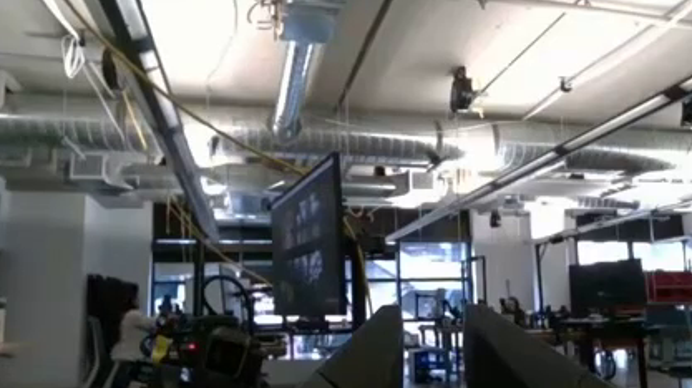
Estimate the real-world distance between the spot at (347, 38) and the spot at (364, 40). 10 cm
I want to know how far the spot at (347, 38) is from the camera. 342 cm
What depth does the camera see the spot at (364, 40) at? 343 cm
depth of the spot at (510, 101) 414 cm
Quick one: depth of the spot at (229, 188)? 476 cm
